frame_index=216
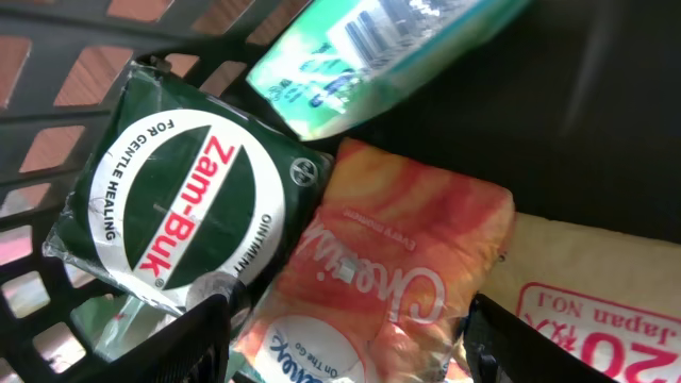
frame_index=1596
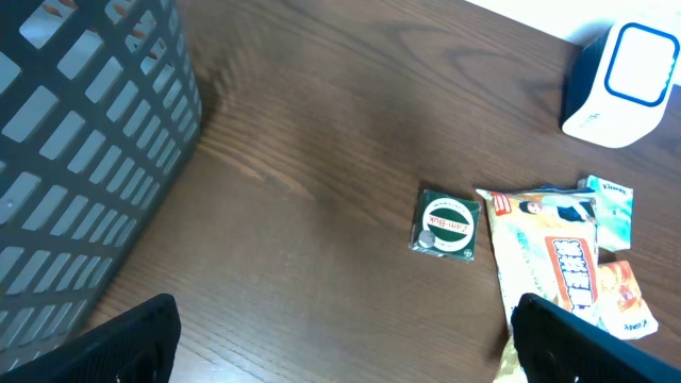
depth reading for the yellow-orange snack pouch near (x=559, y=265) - 334 mm.
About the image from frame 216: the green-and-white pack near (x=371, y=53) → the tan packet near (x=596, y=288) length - 88 mm.
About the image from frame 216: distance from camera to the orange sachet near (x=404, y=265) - 83 mm.
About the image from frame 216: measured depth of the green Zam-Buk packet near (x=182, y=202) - 98 mm.
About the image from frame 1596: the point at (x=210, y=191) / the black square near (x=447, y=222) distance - 251 mm.
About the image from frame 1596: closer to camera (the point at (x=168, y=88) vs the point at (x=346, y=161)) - The point at (x=168, y=88).
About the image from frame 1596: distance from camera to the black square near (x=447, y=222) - 358 mm.
